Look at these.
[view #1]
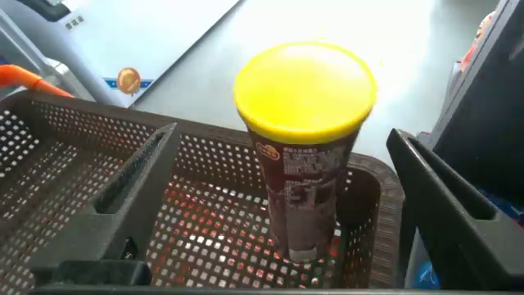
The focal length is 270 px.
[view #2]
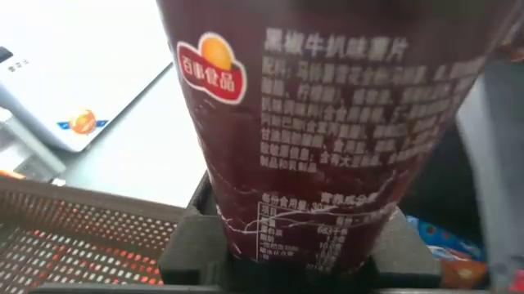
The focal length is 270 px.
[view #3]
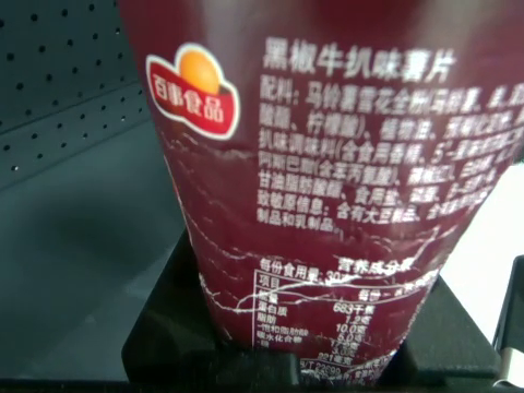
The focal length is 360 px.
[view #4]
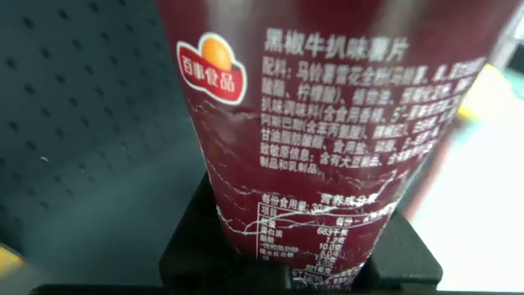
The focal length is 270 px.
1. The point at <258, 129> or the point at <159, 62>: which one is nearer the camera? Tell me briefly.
Closer: the point at <258, 129>
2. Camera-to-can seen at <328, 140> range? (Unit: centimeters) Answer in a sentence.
That's 4.8 centimeters.
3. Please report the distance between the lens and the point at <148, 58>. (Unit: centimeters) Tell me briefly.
29.0 centimeters.
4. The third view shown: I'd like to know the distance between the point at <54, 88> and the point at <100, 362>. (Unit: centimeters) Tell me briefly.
approx 23.2 centimeters
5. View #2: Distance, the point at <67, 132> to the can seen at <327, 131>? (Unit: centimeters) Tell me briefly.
roughly 149.3 centimeters
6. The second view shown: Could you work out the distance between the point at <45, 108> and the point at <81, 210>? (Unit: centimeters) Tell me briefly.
Roughly 111.7 centimeters.
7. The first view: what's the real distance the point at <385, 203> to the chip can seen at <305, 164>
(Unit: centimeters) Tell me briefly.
~12.8 centimeters
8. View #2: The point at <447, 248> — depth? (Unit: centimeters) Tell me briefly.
Around 46.7 centimeters.
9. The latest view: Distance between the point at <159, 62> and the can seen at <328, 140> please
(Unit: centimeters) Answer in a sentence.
I'd say 30.3 centimeters.
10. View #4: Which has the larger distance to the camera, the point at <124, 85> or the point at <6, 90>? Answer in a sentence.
My answer is the point at <124, 85>.
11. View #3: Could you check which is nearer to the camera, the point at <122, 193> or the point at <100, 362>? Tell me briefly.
The point at <100, 362>, by the look of it.
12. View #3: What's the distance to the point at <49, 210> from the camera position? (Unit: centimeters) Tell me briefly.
Estimated at 32.2 centimeters.
